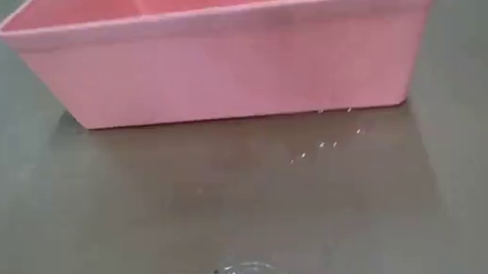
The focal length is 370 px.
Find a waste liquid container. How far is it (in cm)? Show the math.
Pixel: (242, 66)
Edges: (4, 40), (419, 40)
Size in the image = 419 - 4 = 415 px
Real size ≈ 30.3 cm
Distance from the camera = focal length · real size / size in the image = 370 · 30.3 / 415 = 27.0 cm
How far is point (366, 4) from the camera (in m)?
0.237
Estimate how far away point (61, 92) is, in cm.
30.5
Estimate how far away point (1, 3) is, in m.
0.607
